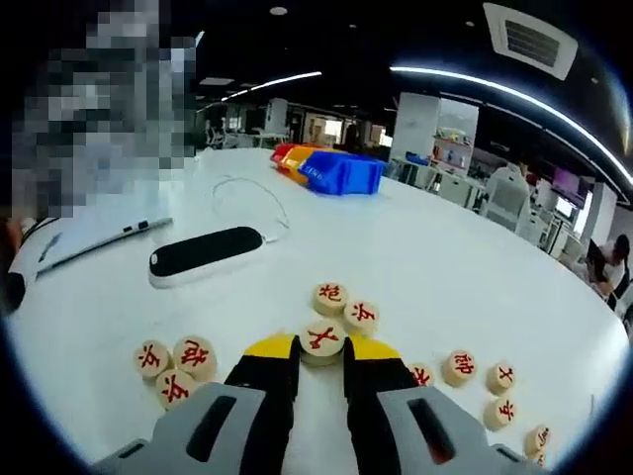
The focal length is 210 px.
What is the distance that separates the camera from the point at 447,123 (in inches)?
104.82

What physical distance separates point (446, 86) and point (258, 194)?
4931 millimetres

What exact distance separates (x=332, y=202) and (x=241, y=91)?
560.7cm

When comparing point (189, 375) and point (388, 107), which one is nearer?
point (189, 375)

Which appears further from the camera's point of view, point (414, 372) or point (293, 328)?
point (293, 328)

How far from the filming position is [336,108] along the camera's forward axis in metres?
4.648

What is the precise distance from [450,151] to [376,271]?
3.544m

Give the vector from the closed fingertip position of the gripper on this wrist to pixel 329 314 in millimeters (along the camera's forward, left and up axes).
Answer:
(17, 5, 1)

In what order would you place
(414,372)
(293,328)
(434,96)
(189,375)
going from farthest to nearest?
(434,96), (293,328), (414,372), (189,375)

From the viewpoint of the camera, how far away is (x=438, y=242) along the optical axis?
28.7 cm

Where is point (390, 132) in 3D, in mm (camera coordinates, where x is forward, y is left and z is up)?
(4563, -1742, 2695)

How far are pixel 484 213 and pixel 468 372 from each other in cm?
234.2

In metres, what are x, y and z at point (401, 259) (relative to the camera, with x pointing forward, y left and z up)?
(0.231, -0.094, -0.024)

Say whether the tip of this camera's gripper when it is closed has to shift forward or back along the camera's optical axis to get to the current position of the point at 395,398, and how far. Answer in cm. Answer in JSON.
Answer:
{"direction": "back", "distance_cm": 7.8}

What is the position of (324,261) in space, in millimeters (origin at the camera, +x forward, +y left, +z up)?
(209, -4, -23)

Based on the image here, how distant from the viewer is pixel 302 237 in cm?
24.6

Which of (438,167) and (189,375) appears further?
(438,167)

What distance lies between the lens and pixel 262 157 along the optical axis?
813 millimetres

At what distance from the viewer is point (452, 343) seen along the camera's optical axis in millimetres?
126

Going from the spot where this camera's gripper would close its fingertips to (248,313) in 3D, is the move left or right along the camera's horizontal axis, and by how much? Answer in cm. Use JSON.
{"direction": "left", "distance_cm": 6.3}

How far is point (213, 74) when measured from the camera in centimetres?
326.6

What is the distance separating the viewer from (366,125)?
15.484 ft

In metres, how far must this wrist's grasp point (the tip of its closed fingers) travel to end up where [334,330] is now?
0.008

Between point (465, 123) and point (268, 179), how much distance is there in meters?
3.692

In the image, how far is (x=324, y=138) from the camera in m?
4.977

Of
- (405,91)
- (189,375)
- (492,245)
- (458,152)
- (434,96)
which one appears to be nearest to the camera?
(189,375)

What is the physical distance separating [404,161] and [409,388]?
3.246 m
